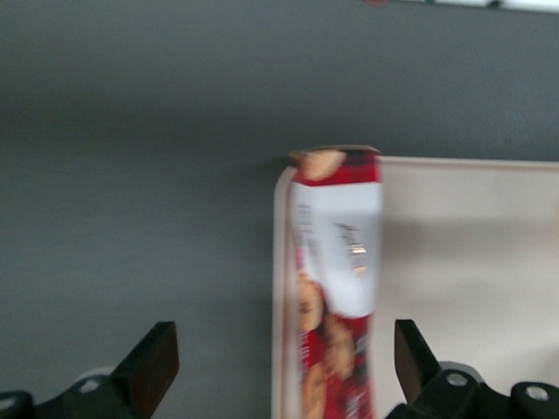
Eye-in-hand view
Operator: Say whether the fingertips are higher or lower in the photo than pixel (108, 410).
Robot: The fingertips are higher in the photo.
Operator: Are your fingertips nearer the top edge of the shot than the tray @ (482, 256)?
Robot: No.
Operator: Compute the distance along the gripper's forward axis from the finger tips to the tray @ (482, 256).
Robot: About 0.151 metres along the axis.
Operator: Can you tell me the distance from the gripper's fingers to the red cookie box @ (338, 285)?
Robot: 0.049 metres.
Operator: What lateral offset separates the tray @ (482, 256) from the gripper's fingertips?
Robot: 0.159 metres right.
